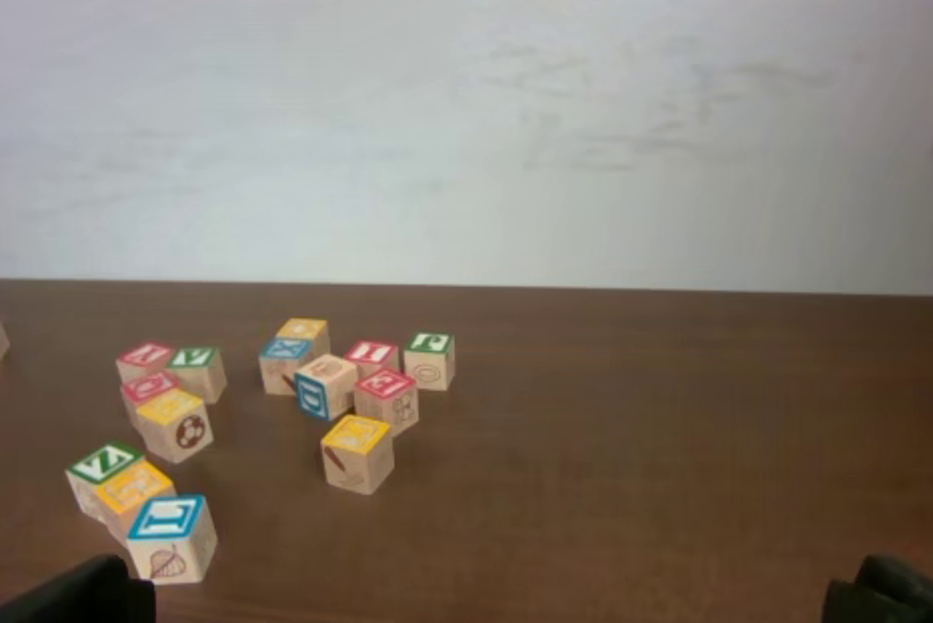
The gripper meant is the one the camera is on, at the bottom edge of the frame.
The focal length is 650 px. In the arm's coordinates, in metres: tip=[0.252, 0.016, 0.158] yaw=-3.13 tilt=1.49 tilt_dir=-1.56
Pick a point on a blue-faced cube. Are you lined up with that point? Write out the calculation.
Blue-faced cube: pixel (171, 541)
Where the gripper would land if it went straight down: below the image
Error right in the image ~ -0.139 m
Error up in the image ~ 0.157 m
Image right, in the arm's axes = (cos(yaw), sin(yaw)) = (cos(-3.13), sin(-3.13)) = (-1.000, -0.012)
Image up, in the arm's axes = (-sin(yaw), cos(yaw)) = (0.012, -1.000)
Move = error right * image right + error up * image up = -0.139 * (-1.000, -0.012) + 0.157 * (0.012, -1.000) = (0.141, -0.155) m
New position = tip + move = (0.252, 0.016) + (0.141, -0.155) = (0.393, -0.139) m
Distance to move = sqrt(0.141**2 + (-0.155)**2) = 0.210 m
Lined up (within 0.02 m)? 0.210 >= 0.02, so no
